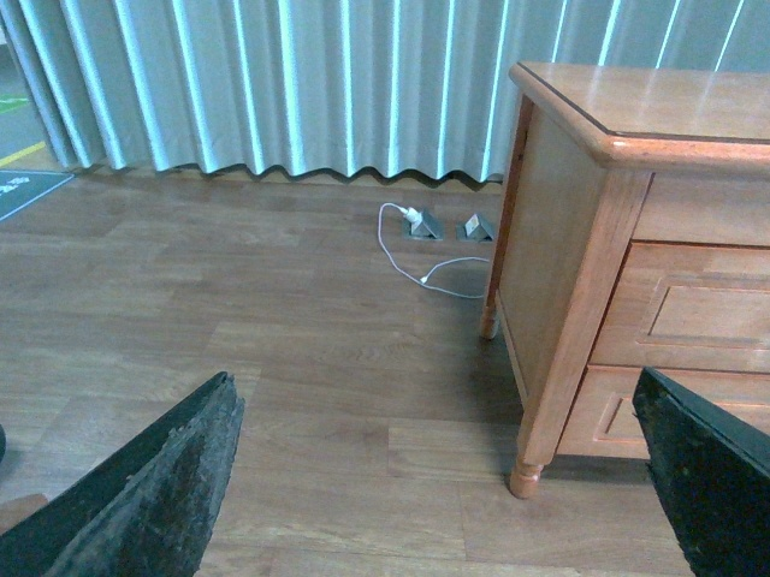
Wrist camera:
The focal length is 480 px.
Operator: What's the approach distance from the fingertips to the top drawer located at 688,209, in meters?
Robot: The top drawer located at 688,209: 0.316 meters.
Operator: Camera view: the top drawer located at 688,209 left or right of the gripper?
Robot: Pretty sure it's right.
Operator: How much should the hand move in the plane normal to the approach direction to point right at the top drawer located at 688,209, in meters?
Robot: The gripper should go 0.255 meters to the right and 0.072 meters down.
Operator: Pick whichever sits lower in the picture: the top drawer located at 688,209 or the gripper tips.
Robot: The gripper tips are lower in the picture.
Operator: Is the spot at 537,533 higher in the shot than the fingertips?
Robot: No.
